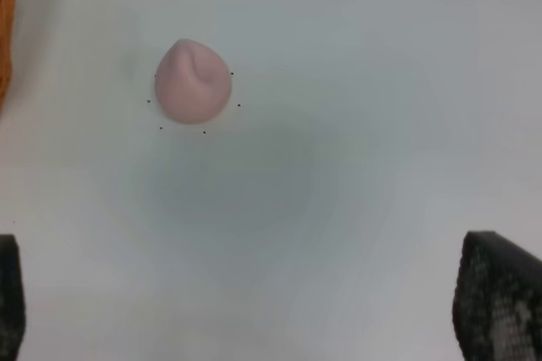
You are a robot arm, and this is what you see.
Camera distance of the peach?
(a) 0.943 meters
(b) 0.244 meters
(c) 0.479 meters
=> (c)
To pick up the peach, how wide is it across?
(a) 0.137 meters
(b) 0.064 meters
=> (b)
